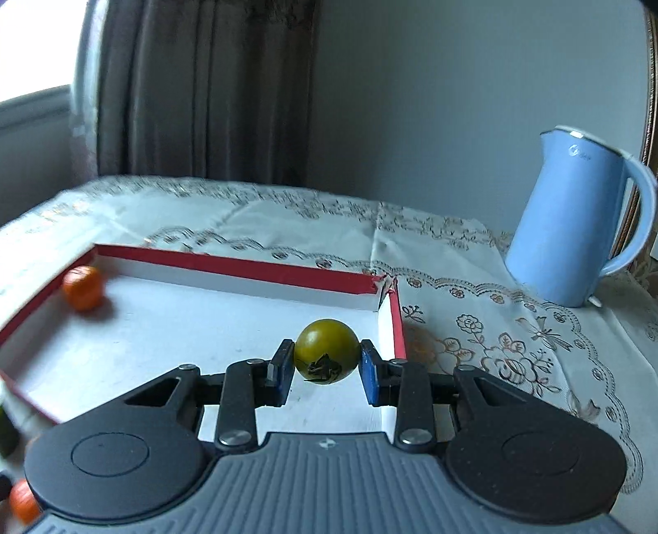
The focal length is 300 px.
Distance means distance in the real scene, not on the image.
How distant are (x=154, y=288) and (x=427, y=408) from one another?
0.922 ft

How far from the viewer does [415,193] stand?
1.062 meters

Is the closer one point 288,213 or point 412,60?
point 288,213

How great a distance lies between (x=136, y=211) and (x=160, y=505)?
19.89 inches

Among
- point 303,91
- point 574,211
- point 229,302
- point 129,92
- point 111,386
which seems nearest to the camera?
point 111,386

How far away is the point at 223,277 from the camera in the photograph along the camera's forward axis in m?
0.274

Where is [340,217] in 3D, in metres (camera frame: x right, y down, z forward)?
(0.022, -0.087, 0.476)

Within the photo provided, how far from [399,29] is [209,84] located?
0.691 m

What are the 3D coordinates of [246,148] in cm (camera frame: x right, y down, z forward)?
(-30.1, -46.8, 106.2)

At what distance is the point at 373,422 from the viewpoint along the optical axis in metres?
0.181

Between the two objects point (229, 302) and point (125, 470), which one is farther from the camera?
point (229, 302)

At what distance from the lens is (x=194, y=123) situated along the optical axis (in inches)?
31.16

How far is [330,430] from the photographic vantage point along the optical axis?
0.574 ft

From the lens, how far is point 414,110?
36.81 inches

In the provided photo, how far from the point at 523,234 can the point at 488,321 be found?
175 millimetres

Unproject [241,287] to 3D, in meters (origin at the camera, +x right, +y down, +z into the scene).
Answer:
(-0.078, 0.013, 0.276)

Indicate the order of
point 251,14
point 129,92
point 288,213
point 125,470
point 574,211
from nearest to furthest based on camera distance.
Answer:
point 125,470 < point 574,211 < point 288,213 < point 129,92 < point 251,14

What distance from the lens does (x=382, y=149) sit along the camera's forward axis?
1.060 m

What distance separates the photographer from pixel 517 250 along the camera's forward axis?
383 millimetres

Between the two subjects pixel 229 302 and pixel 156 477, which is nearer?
pixel 156 477

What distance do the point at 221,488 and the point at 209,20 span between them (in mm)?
1041

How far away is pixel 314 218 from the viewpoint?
46.5 centimetres

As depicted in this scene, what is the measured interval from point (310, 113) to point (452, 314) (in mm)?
1137
